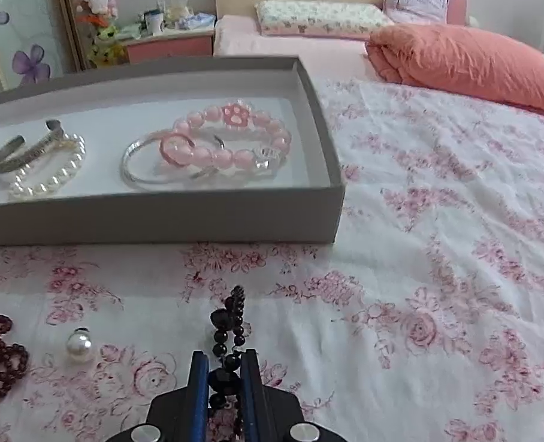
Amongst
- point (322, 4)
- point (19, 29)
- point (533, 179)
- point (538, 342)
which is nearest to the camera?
point (538, 342)

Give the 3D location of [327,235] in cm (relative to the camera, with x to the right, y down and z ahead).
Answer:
(2.7, 0.7, 17.9)

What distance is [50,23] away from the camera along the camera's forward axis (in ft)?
5.128

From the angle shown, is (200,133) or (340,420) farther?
(200,133)

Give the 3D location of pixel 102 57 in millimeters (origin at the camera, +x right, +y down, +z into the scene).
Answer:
(-906, -952, 1782)

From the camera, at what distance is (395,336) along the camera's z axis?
0.146 m

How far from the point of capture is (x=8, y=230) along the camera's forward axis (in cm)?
16.8

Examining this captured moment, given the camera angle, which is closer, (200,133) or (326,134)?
(326,134)

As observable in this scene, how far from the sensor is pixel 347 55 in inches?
53.62

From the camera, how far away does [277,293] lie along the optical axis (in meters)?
0.162

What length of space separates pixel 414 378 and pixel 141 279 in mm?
129

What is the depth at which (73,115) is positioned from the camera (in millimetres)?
303

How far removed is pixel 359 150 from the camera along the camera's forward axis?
25.6 centimetres

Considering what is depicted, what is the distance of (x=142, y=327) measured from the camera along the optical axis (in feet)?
0.476

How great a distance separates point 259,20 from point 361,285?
1.955 m

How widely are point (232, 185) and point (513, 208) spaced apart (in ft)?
0.625

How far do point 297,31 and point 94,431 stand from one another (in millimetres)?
1726
